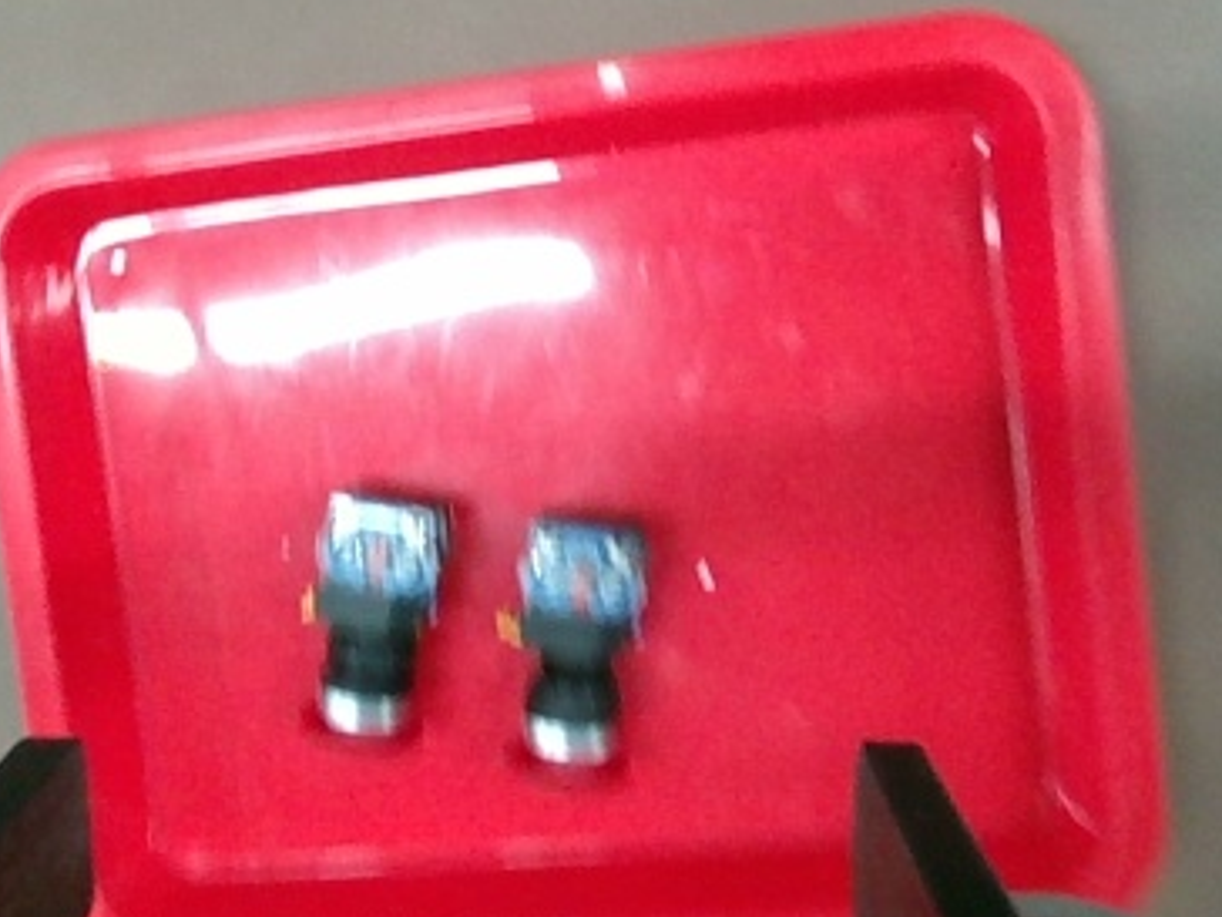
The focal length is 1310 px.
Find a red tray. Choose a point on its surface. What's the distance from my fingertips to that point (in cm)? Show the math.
Where the fingertips would meet: pixel (472, 822), depth ~ 16.4 cm
Red tray: pixel (881, 280), depth ~ 38.6 cm
Forward = object depth - fingertip depth = 38.6 - 16.4 = 22.2 cm
Right of the fingertips ~ 10.7 cm
Down from the fingertips ~ -7.7 cm
Straight-line distance = sqrt(forward**2 + right**2 + down**2) = sqrt(22.2**2 + 10.7**2 + (-7.7)**2) = 25.8 cm
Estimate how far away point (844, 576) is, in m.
0.393
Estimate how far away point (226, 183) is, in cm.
39.8
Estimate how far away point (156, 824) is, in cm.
42.6
